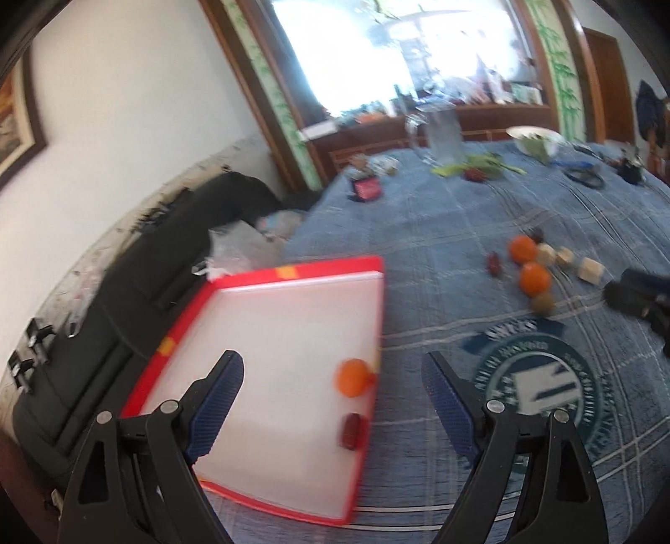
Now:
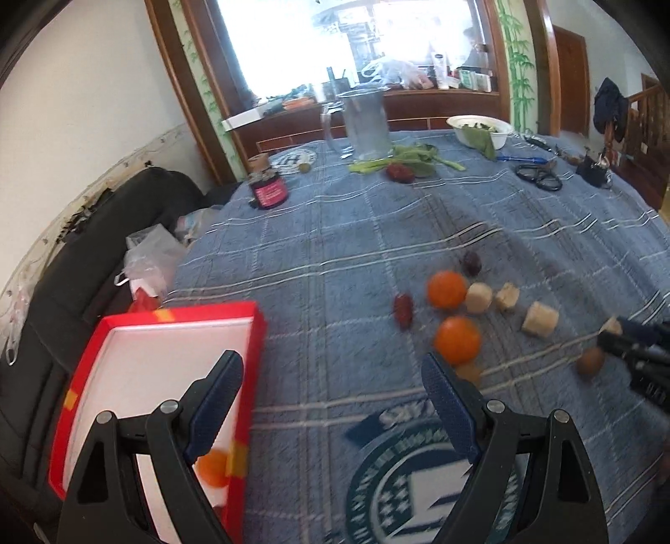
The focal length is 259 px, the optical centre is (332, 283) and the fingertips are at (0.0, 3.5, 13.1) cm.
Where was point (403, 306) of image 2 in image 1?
[493, 262]
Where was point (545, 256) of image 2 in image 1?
[591, 232]
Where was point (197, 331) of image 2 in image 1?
[319, 286]
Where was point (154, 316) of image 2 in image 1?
[276, 274]
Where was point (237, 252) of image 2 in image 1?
[345, 231]
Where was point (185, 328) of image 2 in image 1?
[309, 284]
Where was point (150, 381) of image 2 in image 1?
[269, 325]
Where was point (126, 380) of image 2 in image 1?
[240, 326]
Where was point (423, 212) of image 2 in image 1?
[498, 202]
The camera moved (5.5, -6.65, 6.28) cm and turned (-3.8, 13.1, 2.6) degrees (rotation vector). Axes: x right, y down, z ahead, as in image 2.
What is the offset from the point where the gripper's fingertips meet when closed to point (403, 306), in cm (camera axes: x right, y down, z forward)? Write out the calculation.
Same point in image 1: (493, 262)
Lens distortion: too large to triangulate
Estimated depth ≈ 20.3 cm
Right of the camera = (x - centre x) × depth / focal length = (403 - 332) × 20.3 / 259 = 5.6 cm
Down from the camera = (y - centre y) × depth / focal length = (306 - 283) × 20.3 / 259 = 1.8 cm
Offset = (right, down, depth) - fingertips = (5.6, 1.8, 20.3) - (0.0, 3.5, 13.1) = (5.6, -1.7, 7.2) cm
Would closing now pinch that exact spot? no
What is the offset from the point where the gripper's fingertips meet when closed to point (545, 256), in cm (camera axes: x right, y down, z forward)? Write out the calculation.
Same point in image 1: (591, 232)
Lens distortion: too large to triangulate
Estimated depth ≈ 19.3 cm
Right of the camera ≈ 21.3 cm
Down from the camera ≈ -2.7 cm
Offset = (right, down, depth) - fingertips = (21.3, -2.7, 19.3) - (0.0, 3.5, 13.1) = (21.3, -6.2, 6.2) cm
Would closing now pinch that exact spot? no
